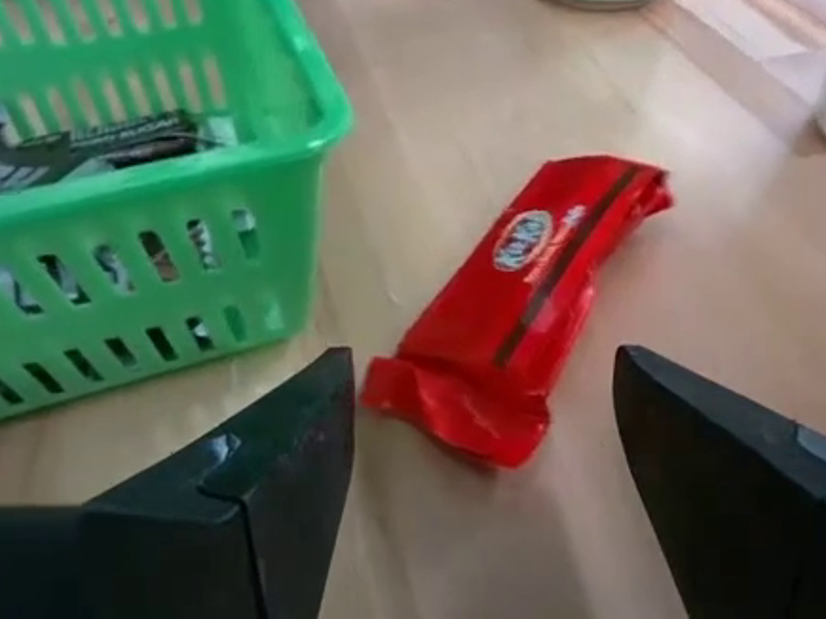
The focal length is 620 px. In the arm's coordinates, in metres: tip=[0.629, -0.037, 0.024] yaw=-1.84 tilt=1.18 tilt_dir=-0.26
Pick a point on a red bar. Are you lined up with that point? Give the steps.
Red bar: at (526, 295)
Going straight down, the gripper lands at: (500, 388)
Gap right in the picture ≈ 0.006 m
Gap up in the picture ≈ 0.019 m
Picture right, in the arm's axes = (cos(yaw), sin(yaw)) = (cos(-1.84), sin(-1.84)) = (-0.266, -0.964)
Picture up, in the arm's axes = (-sin(yaw), cos(yaw)) = (0.964, -0.266)
Move = gap right × picture right + gap up × picture up = 0.006 × (-0.266, -0.964) + 0.019 × (0.964, -0.266) = (0.017, -0.011) m
New position = tip + move = (0.629, -0.037) + (0.017, -0.011) = (0.646, -0.048) m
Distance to move = √(0.017² + (-0.011)²) = 0.02025 m
Lined up (within 0.02 m)? 0.02025 ≥ 0.02, so no
